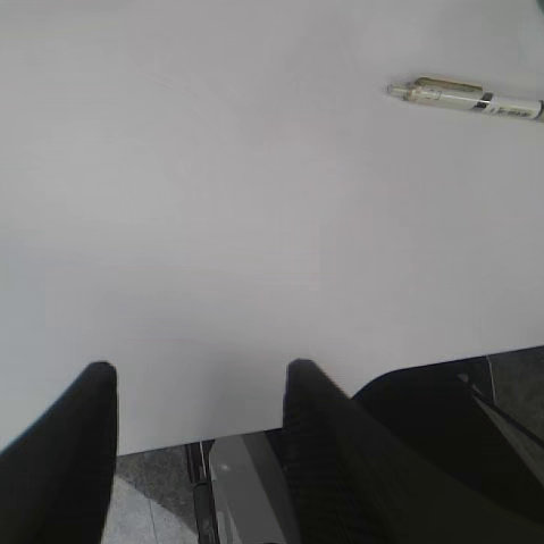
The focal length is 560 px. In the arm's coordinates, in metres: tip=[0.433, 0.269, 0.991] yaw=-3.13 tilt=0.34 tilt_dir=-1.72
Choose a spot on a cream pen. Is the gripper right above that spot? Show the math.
Cream pen: at (475, 100)
Going straight down, the gripper lands at: (176, 294)
Offset right in the picture ≈ 0.181 m
Offset up in the picture ≈ 0.121 m
Picture right, in the arm's axes = (cos(yaw), sin(yaw)) = (cos(-3.13), sin(-3.13)) = (-1.000, -0.012)
Picture up, in the arm's axes = (-sin(yaw), cos(yaw)) = (0.012, -1.000)
Move = offset right * picture right + offset up * picture up = 0.181 * (-1.000, -0.012) + 0.121 * (0.012, -1.000) = (-0.180, -0.123) m
New position = tip + move = (0.433, 0.269) + (-0.180, -0.123) = (0.253, 0.146) m
Distance to move = sqrt((-0.180)^2 + (-0.123)^2) = 0.218 m
Lined up (within 0.02 m)? 0.218 >= 0.02, so no
